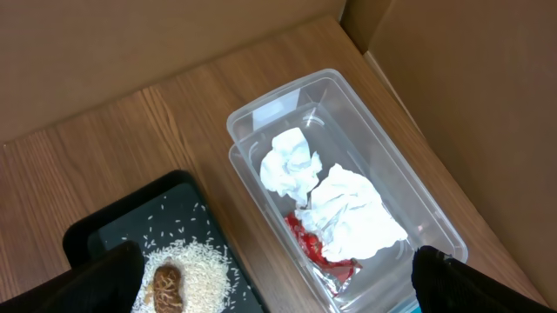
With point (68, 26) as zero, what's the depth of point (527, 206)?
~8.1 centimeters.
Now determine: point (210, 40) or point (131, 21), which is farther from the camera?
Point (210, 40).
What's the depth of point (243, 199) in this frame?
~44.6 centimeters.
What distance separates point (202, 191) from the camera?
~44.2 centimeters.
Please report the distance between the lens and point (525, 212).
~41.6 centimeters.
